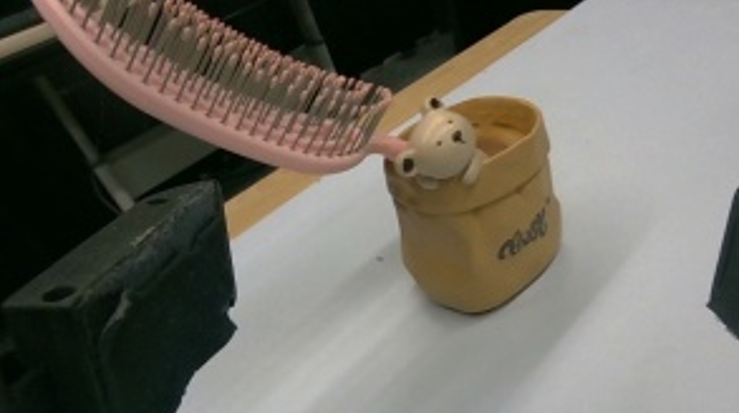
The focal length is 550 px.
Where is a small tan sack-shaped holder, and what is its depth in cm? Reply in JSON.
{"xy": [480, 222], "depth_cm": 23.8}
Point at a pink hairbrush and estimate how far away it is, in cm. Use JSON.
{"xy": [187, 66], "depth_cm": 16.1}
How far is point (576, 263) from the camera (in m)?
0.279
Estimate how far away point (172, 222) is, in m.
0.081
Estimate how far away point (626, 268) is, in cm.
26.8
